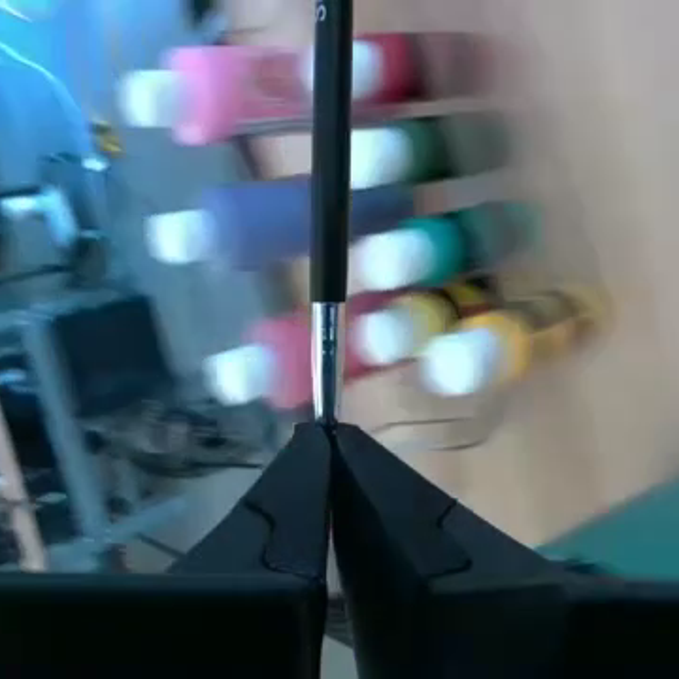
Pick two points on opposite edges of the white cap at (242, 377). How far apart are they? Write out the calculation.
Real span ~ 2.8 cm
Opposite edges: (233, 349), (250, 401)
Apparent span = sqrt((250 - 233)**2 + (401 - 349)**2) = 55 px
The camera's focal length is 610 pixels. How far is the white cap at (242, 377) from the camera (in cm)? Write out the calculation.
Distance = focal length * real span / apparent span = 610 * 2.8 / 55 = 31.1 cm
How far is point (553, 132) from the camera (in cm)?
30.9
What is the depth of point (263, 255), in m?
0.337
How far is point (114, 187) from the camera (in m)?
2.959
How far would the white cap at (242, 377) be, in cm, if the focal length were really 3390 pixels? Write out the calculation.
Distance = focal length * real span / apparent span = 3390 * 2.8 / 55 = 172.6 cm
